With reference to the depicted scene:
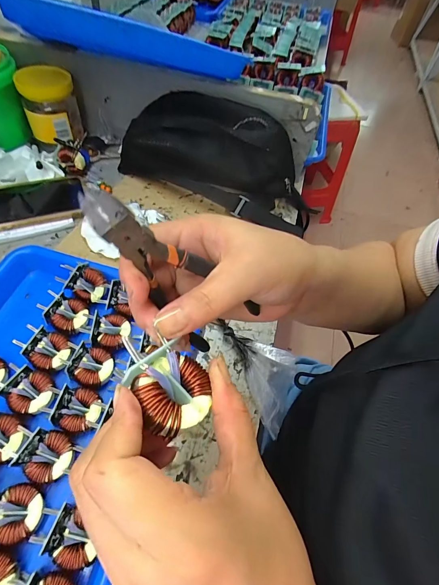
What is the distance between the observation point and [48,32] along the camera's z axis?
412 millimetres

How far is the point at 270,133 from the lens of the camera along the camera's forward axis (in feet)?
1.515

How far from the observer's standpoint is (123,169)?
51.9cm

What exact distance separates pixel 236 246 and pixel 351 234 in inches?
65.49

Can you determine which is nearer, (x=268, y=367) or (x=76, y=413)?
(x=76, y=413)

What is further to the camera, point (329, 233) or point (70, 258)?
point (329, 233)

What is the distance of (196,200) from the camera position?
49.7 cm

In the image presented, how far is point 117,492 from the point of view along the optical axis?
10.1cm

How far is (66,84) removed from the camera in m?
0.510

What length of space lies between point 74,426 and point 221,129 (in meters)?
0.422

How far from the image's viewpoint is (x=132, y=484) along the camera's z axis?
4.07 inches

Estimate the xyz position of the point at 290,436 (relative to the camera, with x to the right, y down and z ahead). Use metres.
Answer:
(0.084, 0.172, 0.364)

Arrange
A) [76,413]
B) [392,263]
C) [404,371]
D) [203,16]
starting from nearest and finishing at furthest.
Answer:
[404,371]
[76,413]
[392,263]
[203,16]

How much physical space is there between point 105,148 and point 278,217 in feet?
1.085

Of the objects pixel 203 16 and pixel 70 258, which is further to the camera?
pixel 203 16

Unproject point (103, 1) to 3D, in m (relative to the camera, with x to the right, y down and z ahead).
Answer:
(-0.309, -0.772, 0.849)

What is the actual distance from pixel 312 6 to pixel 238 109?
0.780 m

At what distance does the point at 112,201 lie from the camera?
0.448 ft

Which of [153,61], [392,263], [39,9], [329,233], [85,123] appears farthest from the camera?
[329,233]

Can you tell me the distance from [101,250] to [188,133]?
0.709 ft

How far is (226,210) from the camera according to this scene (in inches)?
18.71

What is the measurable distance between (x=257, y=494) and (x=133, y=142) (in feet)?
1.657

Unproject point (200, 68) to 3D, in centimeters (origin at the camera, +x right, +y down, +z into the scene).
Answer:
(-2.7, -31.6, 45.4)
